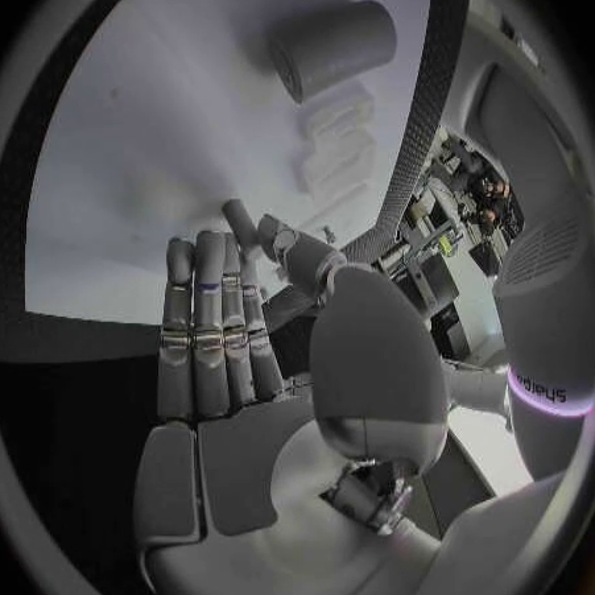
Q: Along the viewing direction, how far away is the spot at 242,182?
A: About 4.7 in.
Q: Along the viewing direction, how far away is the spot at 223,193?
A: About 4.6 in.
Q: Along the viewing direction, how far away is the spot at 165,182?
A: About 3.2 in.
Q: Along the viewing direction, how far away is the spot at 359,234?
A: About 13.6 in.
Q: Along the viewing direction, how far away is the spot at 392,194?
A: About 11.0 in.
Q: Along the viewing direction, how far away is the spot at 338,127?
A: About 4.6 in.
